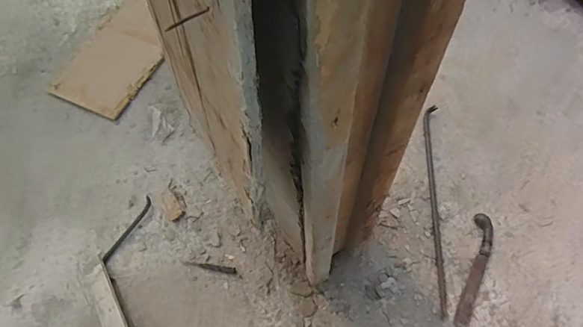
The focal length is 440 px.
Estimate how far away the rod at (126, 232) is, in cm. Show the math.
Endpoints: (150, 198), (103, 263)
True span ≈ 27.2 cm
Apparent span = √((150 − 103)² + (263 − 198)²) = 80 px
Depth = focal length × true span ÷ apparent span = 440 × 27.2 ÷ 80 = 149.6 cm
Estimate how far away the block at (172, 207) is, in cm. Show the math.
Endpoints: (163, 190), (178, 220)
True span ≈ 11.3 cm
Apparent span = √((178 − 163)² + (220 − 190)²) = 34 px
Depth = focal length × true span ÷ apparent span = 440 × 11.3 ÷ 34 = 146.2 cm
